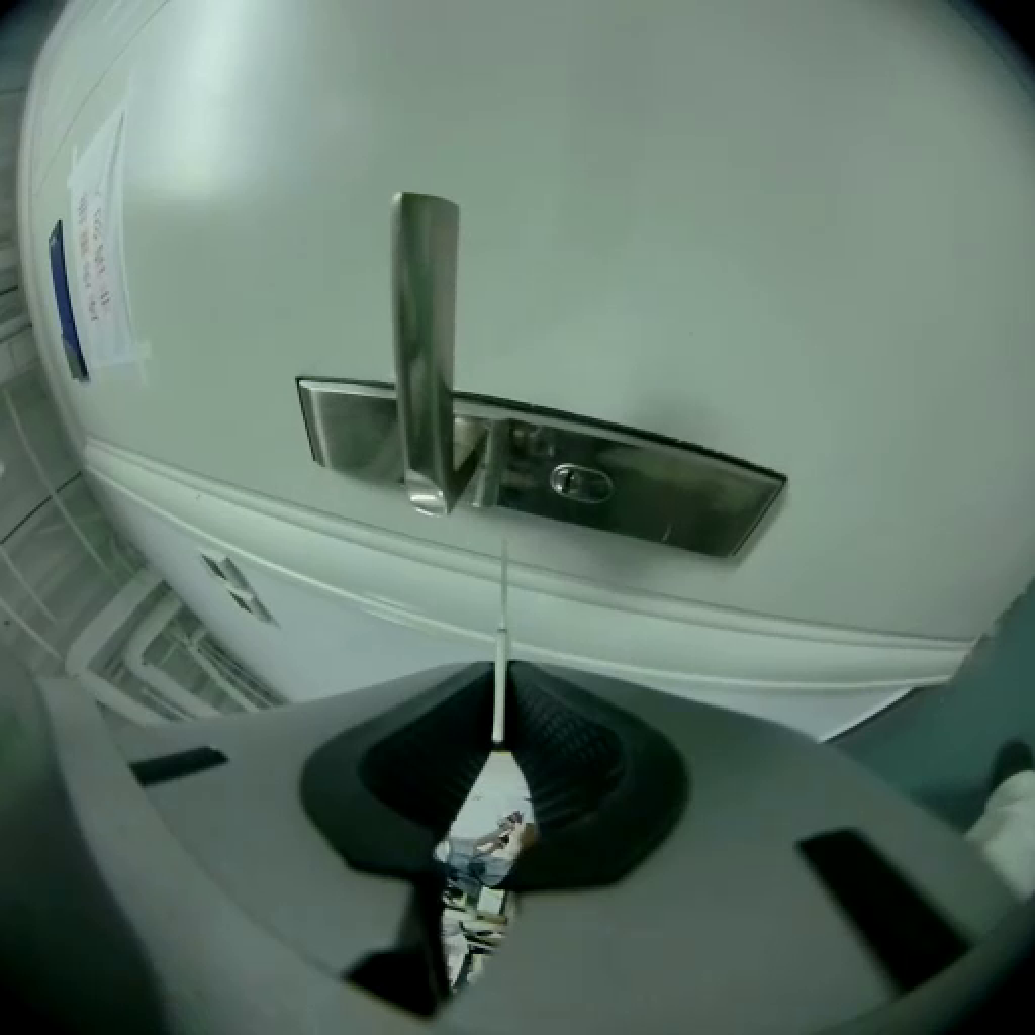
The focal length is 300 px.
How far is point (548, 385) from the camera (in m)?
0.15
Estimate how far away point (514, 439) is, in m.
0.16
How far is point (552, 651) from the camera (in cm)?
27.1
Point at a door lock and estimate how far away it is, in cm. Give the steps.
Pixel: (575, 484)
Endpoints: (551, 477), (614, 492)
Size in pixels = √((614 − 551)² + (492 − 477)²) = 65 px
Physical size ≈ 3.8 cm
Depth = focal length × physical size ÷ size in pixels = 300 × 3.8 ÷ 65 = 17.5 cm
